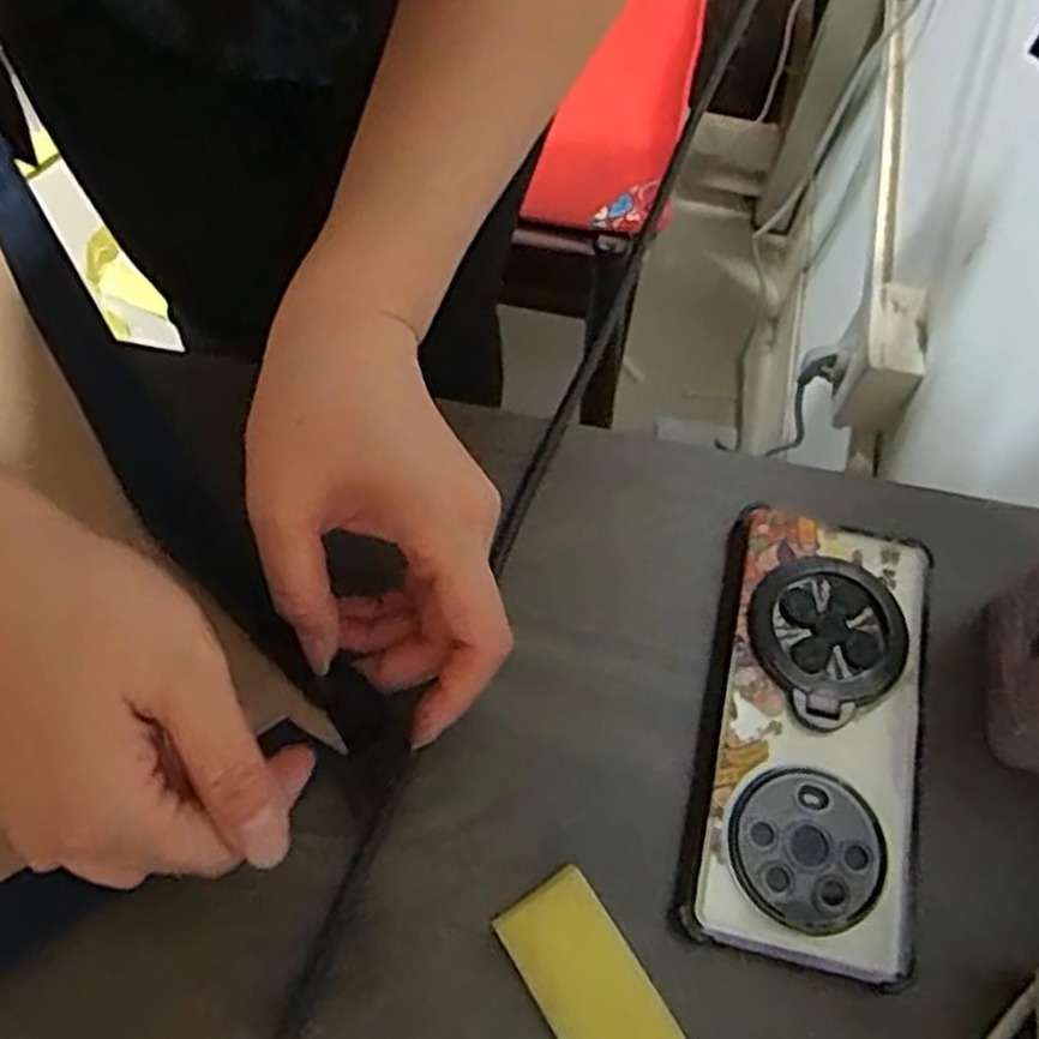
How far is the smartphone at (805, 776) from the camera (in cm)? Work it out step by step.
Opposite edges: (854, 531), (786, 963)
True size across the line of sight ≈ 15.9 cm
Apparent size = √((854 − 786)² + (963 − 531)²) = 437 px
Focal length ≈ 930 px
Depth = focal length × true size / apparent size = 930 × 15.9 / 437 = 33.8 cm
